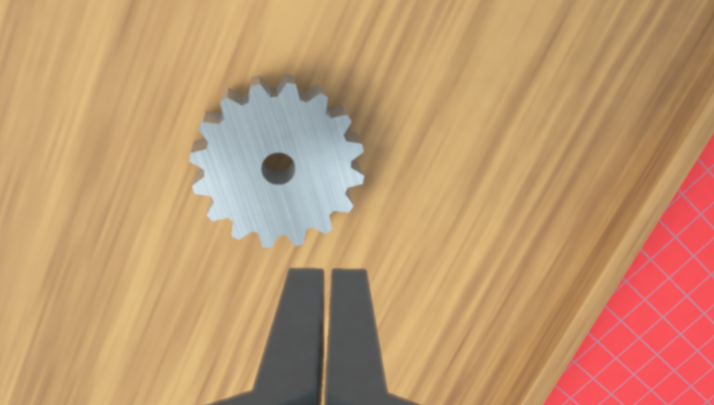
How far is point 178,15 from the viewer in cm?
14.5

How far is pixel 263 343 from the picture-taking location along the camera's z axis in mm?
175

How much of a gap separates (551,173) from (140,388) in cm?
11.1

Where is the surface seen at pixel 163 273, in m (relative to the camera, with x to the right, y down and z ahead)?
(-0.044, 0.016, 0.165)

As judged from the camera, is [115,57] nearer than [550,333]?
Yes

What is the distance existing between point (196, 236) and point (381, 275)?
0.145 feet

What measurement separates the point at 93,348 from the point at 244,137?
0.066 m

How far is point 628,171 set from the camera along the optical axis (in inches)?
6.71

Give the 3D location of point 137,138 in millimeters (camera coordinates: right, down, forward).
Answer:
(-46, -13, 153)

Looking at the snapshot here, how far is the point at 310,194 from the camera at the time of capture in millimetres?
153

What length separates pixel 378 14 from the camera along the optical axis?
150 millimetres

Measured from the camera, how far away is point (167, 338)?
0.562 ft

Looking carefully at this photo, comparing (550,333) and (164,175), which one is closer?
(164,175)

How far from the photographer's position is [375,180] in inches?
6.42

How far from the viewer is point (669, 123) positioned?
0.542 ft

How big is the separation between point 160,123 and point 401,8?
0.056m

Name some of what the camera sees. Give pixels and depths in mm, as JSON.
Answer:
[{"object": "gear", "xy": [263, 135], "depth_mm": 147}, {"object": "tray", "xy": [442, 221], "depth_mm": 169}]
